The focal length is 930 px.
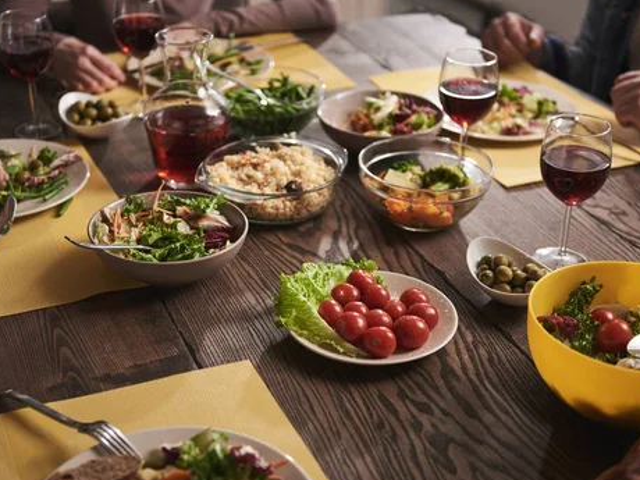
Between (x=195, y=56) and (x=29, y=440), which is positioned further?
(x=195, y=56)

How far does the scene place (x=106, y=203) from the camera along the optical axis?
1723 millimetres

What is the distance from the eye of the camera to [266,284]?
1478 mm

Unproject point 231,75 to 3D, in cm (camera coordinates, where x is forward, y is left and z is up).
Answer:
(218, 21, 39)

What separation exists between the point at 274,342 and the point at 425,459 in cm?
31

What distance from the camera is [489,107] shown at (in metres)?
1.79

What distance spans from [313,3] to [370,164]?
102cm

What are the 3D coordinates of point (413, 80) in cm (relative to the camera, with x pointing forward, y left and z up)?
(229, -23, 39)

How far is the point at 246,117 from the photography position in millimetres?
1911

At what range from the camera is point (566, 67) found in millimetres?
2591

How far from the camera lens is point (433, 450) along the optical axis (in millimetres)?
1125

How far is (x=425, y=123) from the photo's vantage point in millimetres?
1938

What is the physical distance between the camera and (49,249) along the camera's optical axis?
61.8 inches

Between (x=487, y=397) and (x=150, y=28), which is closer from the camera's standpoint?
(x=487, y=397)

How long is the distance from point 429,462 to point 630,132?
120cm

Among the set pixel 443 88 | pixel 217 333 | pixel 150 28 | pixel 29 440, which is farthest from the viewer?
pixel 150 28

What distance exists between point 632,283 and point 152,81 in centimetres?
132

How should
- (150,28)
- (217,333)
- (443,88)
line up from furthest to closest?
(150,28) > (443,88) > (217,333)

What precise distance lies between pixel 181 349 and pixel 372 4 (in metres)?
4.35

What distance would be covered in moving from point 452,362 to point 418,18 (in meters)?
1.68

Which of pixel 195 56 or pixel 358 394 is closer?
pixel 358 394

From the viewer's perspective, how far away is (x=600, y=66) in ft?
8.85

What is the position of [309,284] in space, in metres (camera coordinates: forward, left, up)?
(1.37, 0.02, -0.07)
